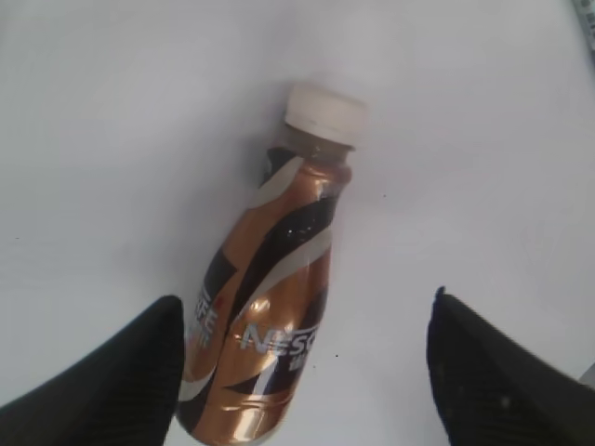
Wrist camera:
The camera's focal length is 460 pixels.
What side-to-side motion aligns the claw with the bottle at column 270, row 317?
1.4 cm to the left
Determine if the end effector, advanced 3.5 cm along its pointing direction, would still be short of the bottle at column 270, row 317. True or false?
True
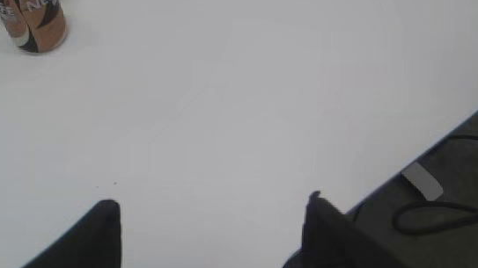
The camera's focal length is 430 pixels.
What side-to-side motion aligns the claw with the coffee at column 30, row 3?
16.3 cm to the left
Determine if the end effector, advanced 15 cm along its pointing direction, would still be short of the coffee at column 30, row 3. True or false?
True
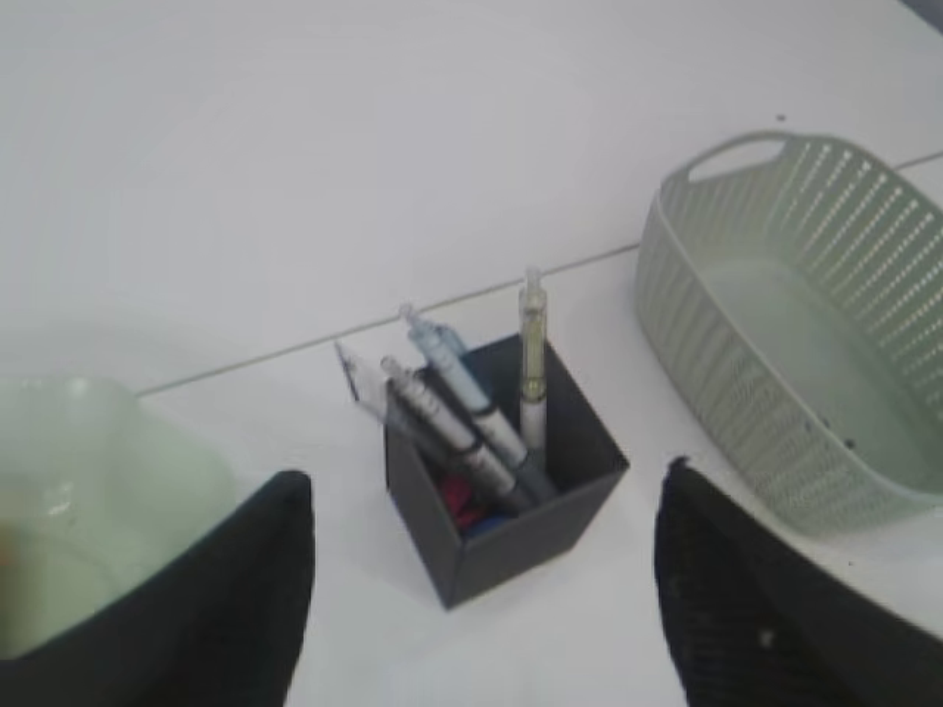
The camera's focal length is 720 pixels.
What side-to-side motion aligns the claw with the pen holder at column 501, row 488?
1.0 cm to the right
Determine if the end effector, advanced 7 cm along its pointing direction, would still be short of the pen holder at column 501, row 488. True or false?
True
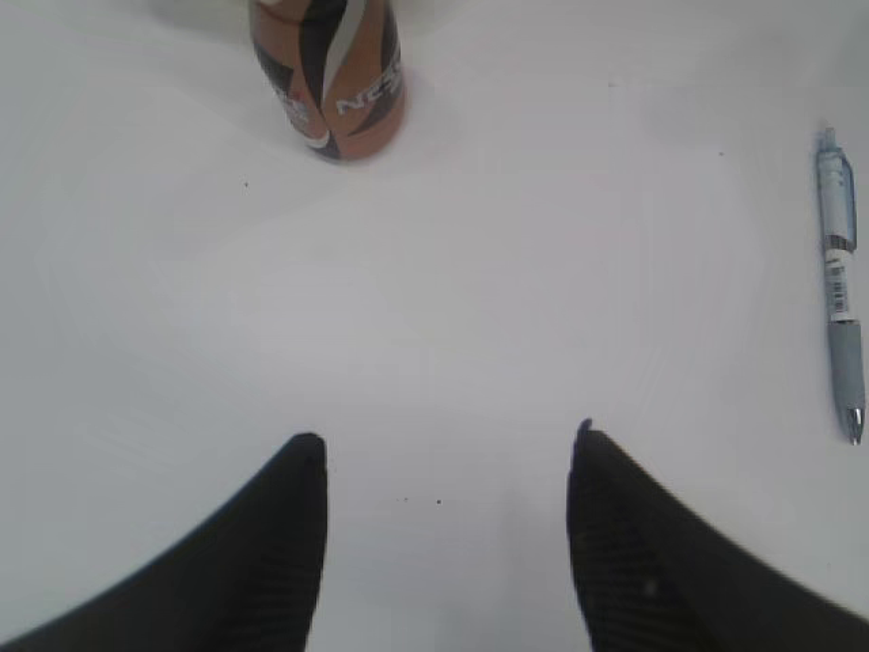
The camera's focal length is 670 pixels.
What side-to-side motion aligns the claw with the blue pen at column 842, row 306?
18.5 cm to the right
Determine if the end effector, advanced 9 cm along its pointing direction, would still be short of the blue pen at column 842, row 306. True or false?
True
